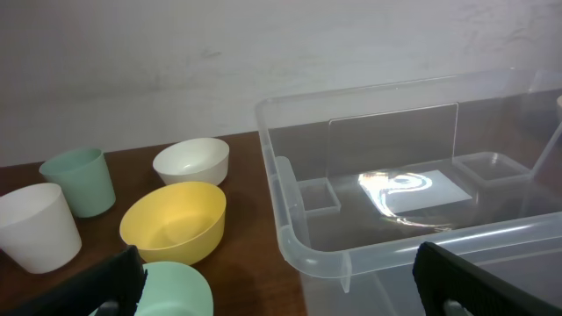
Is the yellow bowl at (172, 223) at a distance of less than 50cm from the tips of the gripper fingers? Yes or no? yes
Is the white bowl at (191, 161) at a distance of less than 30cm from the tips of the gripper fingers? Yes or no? no
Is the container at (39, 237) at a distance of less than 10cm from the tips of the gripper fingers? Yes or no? no
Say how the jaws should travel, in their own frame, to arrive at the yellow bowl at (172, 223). left 14.4cm, then down 16.8cm, then forward 22.6cm
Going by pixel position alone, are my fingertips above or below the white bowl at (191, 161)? below
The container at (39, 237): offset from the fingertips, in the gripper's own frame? left 26.0cm, then down 13.7cm, then forward 16.3cm
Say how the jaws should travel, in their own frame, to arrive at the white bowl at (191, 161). left 15.8cm, then down 15.1cm, then forward 37.5cm
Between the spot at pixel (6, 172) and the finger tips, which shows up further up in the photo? the spot at pixel (6, 172)
